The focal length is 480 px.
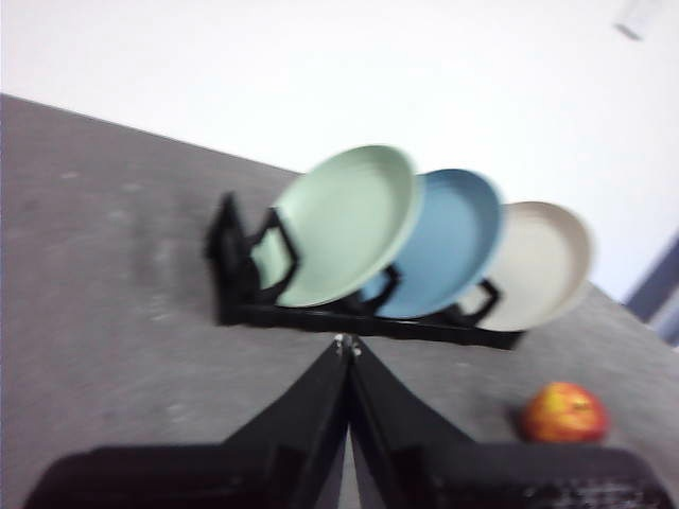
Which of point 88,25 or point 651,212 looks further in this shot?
point 651,212

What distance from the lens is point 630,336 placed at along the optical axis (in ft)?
2.93

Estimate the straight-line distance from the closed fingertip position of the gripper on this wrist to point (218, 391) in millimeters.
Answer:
274

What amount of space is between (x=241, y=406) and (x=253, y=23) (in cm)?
57.6

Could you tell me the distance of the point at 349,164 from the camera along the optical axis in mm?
555

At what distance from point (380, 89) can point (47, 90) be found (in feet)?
1.69

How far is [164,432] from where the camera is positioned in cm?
32.7

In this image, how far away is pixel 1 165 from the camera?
50.6 centimetres

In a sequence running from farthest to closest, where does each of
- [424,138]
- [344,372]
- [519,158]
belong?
[519,158] > [424,138] > [344,372]

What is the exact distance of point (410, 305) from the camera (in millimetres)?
519

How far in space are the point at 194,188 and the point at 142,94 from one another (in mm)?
183

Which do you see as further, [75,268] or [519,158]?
[519,158]

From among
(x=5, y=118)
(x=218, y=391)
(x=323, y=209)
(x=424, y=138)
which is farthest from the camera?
(x=424, y=138)

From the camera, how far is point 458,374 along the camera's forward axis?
54.4 centimetres

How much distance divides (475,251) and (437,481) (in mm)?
481

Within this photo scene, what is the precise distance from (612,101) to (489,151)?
31.1cm

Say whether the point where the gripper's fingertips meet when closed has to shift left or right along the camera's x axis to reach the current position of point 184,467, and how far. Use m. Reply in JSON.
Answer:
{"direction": "left", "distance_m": 0.018}

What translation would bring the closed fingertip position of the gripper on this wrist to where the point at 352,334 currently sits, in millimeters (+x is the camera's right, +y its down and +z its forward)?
(6, 59, 387)

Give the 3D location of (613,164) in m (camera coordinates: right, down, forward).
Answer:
(0.669, -0.228, 1.216)

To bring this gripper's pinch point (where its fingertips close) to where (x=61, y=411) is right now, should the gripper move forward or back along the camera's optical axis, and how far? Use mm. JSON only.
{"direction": "forward", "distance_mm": 175}

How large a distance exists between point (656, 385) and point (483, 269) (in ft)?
1.56

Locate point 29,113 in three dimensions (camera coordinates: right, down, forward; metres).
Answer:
(-0.414, -0.185, 0.630)

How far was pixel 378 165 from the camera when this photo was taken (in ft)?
1.72

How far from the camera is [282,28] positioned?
28.93 inches

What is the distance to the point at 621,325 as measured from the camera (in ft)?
3.03

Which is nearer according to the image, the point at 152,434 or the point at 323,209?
the point at 152,434

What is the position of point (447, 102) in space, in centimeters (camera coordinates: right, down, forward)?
(19.2, -29.5, 92.9)
